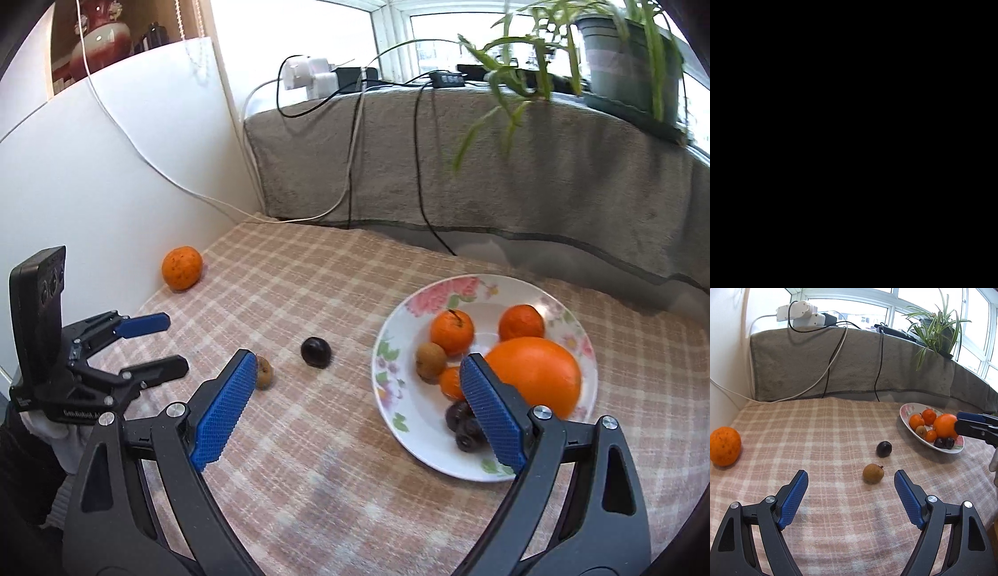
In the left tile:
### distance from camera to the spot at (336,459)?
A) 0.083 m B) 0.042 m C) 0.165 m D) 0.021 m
C

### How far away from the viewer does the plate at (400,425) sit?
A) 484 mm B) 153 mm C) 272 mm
B

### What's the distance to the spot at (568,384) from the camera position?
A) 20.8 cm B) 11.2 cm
B

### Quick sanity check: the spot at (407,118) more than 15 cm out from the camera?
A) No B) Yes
B

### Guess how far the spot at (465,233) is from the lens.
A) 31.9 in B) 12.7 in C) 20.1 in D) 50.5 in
B

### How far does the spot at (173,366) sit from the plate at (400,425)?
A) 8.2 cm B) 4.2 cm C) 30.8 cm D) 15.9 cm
D

